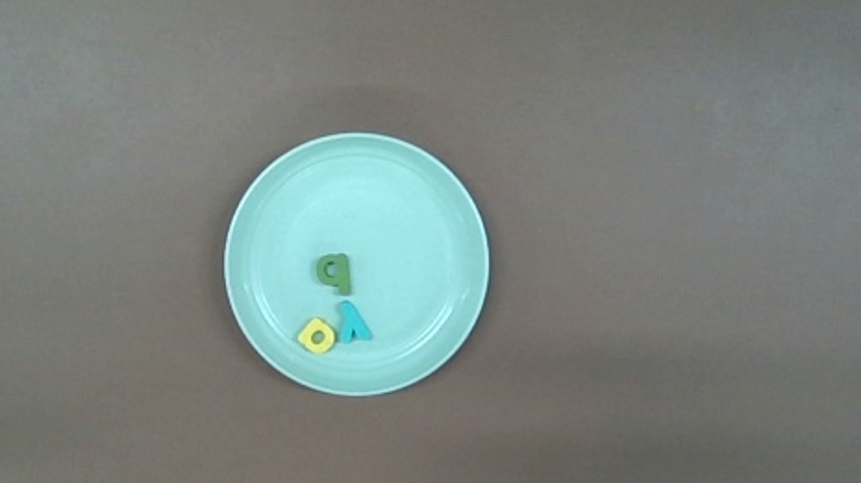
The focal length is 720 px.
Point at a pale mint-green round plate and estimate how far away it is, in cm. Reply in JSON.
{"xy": [376, 200], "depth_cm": 55.1}
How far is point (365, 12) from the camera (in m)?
0.53
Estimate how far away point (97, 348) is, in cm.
57.7
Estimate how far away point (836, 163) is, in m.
0.55
